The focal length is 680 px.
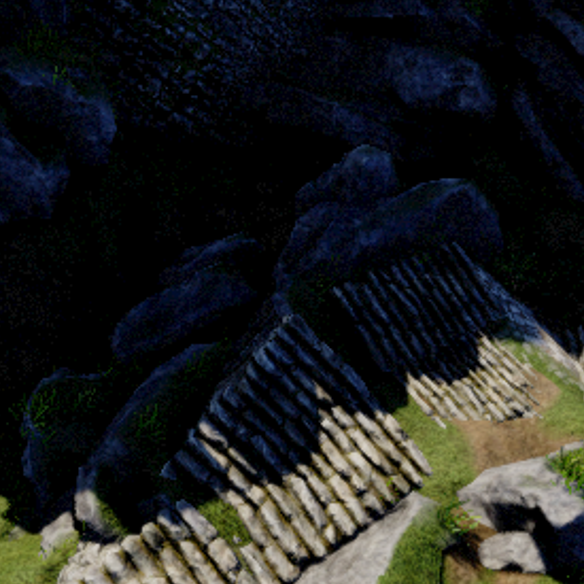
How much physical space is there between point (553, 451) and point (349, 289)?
17.6 feet

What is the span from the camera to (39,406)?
1289 cm

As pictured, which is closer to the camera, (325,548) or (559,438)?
(325,548)

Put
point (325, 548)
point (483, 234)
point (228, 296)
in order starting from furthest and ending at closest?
point (483, 234) > point (228, 296) > point (325, 548)

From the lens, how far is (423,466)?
12.3m

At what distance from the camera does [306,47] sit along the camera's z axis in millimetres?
20491

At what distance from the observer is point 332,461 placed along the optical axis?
1203 centimetres

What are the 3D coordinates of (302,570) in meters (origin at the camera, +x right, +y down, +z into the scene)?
(0.19, 4.70, 11.02)

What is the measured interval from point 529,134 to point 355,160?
6.25m

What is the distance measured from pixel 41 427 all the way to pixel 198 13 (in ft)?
39.5

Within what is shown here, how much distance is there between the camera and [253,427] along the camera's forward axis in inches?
465

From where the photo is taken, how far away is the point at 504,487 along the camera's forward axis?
11450mm

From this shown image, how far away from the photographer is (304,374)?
498 inches

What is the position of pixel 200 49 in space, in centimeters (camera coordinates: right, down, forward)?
(-248, -655, 1948)

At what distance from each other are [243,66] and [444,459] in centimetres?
1296

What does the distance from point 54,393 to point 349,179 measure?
8.41 metres

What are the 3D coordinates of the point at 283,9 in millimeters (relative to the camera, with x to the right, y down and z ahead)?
(-195, -7723, 19666)

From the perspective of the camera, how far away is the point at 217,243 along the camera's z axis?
17.3 metres

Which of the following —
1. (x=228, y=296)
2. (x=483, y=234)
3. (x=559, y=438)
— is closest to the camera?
(x=559, y=438)

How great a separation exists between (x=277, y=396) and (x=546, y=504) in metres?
4.94

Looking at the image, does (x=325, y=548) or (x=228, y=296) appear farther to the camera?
(x=228, y=296)

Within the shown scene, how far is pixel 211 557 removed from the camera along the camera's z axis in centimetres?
1028
